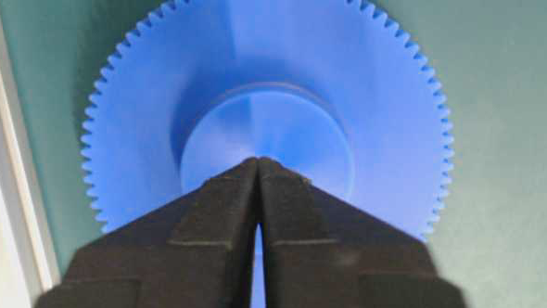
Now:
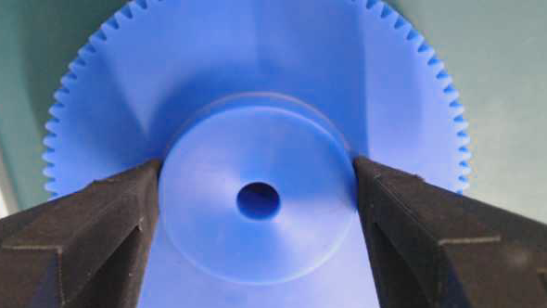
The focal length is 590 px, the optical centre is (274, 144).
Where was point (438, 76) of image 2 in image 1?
[422, 69]
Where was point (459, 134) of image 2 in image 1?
[442, 120]
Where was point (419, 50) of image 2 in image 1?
[405, 47]
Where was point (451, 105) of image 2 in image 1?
[434, 95]
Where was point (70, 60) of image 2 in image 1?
[107, 57]
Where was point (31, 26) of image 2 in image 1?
[75, 27]
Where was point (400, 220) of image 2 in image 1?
on the gripper
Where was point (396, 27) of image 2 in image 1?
[385, 26]
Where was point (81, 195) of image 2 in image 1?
on the gripper
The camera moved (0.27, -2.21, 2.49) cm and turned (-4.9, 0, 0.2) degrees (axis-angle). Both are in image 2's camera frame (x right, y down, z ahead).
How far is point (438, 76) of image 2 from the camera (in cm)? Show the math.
Match in image 1: (422, 69)
Lens distortion: small
Without the rotation = (422, 69) rotated by (4.9, 0, -0.2) degrees = (424, 17)
Disparity in y = 17 - 76 = -59 px
Pixels from centre = 17 - 144 = -127 px
Depth = (focal length * move down - pixels from centre * move ahead) / disparity = (590 * (-2.21) - (-127) * 2.49) / (-59) = (-1303.9 - (-316.23)) / (-59) = -987.67 / (-59) = 16.7 cm
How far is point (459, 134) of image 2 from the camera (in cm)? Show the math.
Match in image 1: (442, 120)
Lens distortion: small
Without the rotation = (442, 120) rotated by (4.9, 0, -0.2) degrees = (443, 69)
Disparity in y = 69 - 134 = -65 px
Pixels from centre = 69 - 144 = -75 px
Depth = (focal length * move down - pixels from centre * move ahead) / disparity = (590 * (-2.21) - (-75) * 2.49) / (-65) = (-1303.9 - (-186.75)) / (-65) = -1117.15 / (-65) = 17.2 cm
